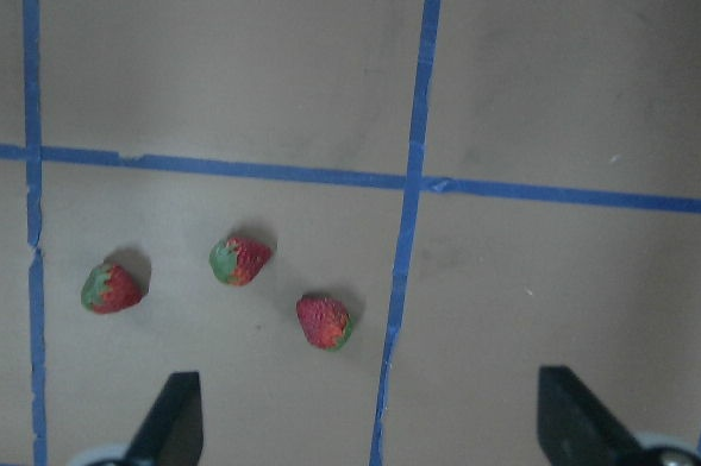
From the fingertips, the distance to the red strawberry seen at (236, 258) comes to 189 millimeters.
